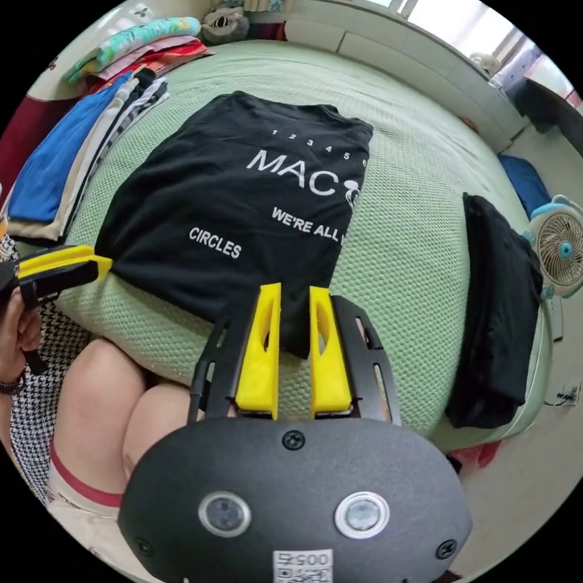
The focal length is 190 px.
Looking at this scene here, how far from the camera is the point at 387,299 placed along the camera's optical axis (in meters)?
0.18

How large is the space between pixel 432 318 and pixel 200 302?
0.24 m

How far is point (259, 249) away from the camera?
0.17 meters

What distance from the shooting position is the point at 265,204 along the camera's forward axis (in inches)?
7.04

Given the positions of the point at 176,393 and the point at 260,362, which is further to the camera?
the point at 176,393

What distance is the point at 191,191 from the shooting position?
17.0cm

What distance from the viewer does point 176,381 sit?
16.2 cm

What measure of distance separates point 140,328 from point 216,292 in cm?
9.4

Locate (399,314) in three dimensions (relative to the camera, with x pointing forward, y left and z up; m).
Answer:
(0.179, -0.113, -0.023)

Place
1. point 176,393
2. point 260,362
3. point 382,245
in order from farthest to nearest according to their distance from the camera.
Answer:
point 382,245 > point 176,393 > point 260,362

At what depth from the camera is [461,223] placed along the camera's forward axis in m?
0.23

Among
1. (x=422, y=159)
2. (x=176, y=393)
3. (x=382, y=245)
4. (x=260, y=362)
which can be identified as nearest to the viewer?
(x=260, y=362)

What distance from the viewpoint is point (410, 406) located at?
15.8 centimetres

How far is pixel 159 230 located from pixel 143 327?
0.10m

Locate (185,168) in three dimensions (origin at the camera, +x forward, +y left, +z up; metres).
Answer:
(0.173, 0.121, 0.140)

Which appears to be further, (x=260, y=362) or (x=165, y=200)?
(x=165, y=200)

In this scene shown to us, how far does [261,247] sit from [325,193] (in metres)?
0.10

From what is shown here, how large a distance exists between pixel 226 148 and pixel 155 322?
0.21m

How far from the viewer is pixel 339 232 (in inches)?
7.42

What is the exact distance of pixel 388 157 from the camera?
24.1 cm

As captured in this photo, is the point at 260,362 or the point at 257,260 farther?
the point at 257,260

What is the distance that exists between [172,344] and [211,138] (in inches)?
9.79

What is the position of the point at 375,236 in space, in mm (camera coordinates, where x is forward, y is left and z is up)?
(199, -95, 63)
